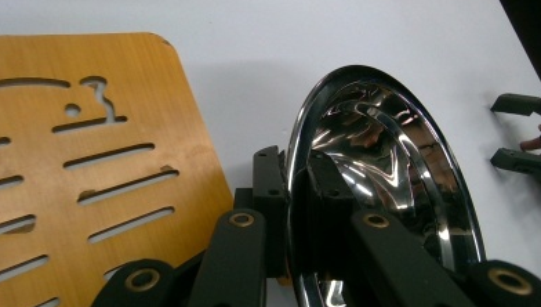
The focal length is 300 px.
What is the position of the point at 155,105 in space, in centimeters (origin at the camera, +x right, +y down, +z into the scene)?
(-5.5, -2.3, 14.2)

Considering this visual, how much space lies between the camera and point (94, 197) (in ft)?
0.389

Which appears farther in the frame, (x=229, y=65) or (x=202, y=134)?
(x=229, y=65)

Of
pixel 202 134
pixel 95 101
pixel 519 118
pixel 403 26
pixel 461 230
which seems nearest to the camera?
pixel 95 101

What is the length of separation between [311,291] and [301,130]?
0.051m

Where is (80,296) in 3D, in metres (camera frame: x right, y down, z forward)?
(-0.069, 0.052, 0.106)

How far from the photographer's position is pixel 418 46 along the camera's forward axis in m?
0.317

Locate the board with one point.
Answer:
(75, 162)

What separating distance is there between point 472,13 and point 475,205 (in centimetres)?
30.6

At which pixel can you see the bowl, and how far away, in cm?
(385, 183), 18.3 cm

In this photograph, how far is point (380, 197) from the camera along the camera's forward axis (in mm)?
179

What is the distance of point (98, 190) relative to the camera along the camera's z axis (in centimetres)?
11.9

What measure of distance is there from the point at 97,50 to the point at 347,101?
126 millimetres

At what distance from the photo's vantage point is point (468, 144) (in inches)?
12.27

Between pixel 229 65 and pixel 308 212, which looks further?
pixel 229 65

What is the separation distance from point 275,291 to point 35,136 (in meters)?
0.126

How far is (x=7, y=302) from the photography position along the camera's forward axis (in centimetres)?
9.6

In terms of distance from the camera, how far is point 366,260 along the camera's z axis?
0.211 ft

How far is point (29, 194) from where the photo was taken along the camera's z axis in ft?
0.349
